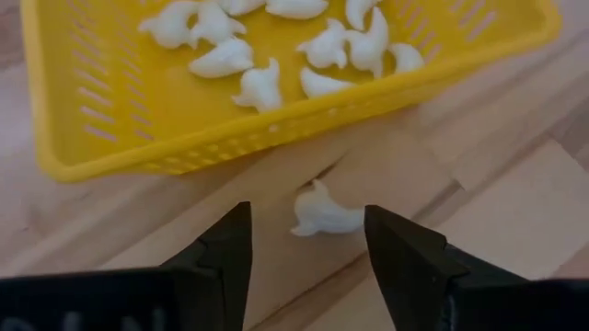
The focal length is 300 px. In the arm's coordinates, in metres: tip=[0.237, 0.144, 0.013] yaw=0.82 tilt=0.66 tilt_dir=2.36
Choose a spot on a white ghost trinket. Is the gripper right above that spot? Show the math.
White ghost trinket: pixel (324, 211)
Spot straight below the gripper: (319, 226)
Offset right in the picture ≈ 0.002 m
Offset up in the picture ≈ 0.006 m
Picture right, in the arm's axes = (cos(yaw), sin(yaw)) = (cos(0.82), sin(0.82)) = (0.682, 0.731)
Picture up, in the arm's axes = (-sin(yaw), cos(yaw)) = (-0.731, 0.682)
Move = offset right × picture right + offset up × picture up = 0.002 × (0.682, 0.731) + 0.006 × (-0.731, 0.682) = (-0.003, 0.006) m
Target = tip + move = (0.237, 0.144) + (-0.003, 0.006) = (0.234, 0.150) m
Length of the move = √((-0.003)² + 0.006²) = 0.007 m
Lined up (within 0.02 m)? 0.007 < 0.02, so yes
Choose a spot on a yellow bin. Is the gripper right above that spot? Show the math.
Yellow bin: pixel (185, 148)
Spot straight below the gripper: (319, 226)
Offset right in the picture ≈ -0.040 m
Offset up in the picture ≈ 0.015 m
Picture right, in the arm's axes = (cos(yaw), sin(yaw)) = (cos(0.82), sin(0.82)) = (0.682, 0.731)
Picture up, in the arm's axes = (-sin(yaw), cos(yaw)) = (-0.731, 0.682)
Move = offset right × picture right + offset up × picture up = -0.040 × (0.682, 0.731) + 0.015 × (-0.731, 0.682) = (-0.038, -0.019) m
Target = tip + move = (0.237, 0.144) + (-0.038, -0.019) = (0.199, 0.125) m
Length of the move = √((-0.038)² + (-0.019)²) = 0.042 m
Lined up (within 0.02 m)? 0.042 ≥ 0.02, so no
